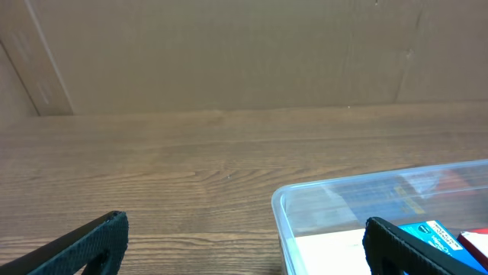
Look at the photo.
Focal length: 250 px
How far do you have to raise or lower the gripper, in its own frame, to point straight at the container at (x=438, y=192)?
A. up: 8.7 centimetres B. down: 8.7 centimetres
B
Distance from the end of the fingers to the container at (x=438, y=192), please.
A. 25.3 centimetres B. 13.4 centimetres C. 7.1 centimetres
A
